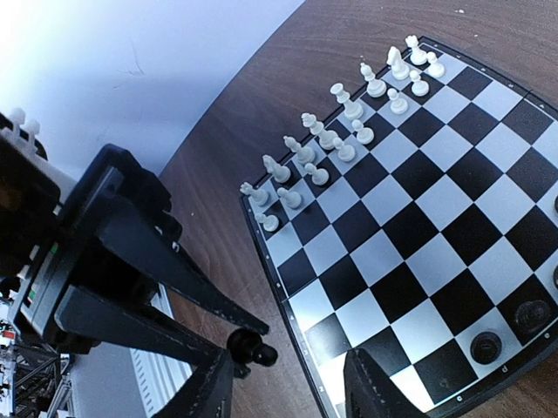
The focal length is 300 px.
Q: How far left or right should I steer the arm to line up with the black pawn at (486, 343), in centimetres?
A: right: 11.6 cm
Q: How far left or right should I steer the arm to line up with the tiny white chessmen at (353, 112), in centimetres?
A: right: 6.4 cm
Q: How far left or right should I steer the arm to line up with the small square chessboard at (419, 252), in centimetres?
A: right: 9.1 cm
Q: Homework: given the wrist camera view, must the robot's hand move up or down to point directly at the black pawn at (486, 343)?
A: down
Q: vertical distance from gripper axis to the tiny white chessmen at (353, 112) (tool frame), in centimetres?
A: up: 6.2 cm
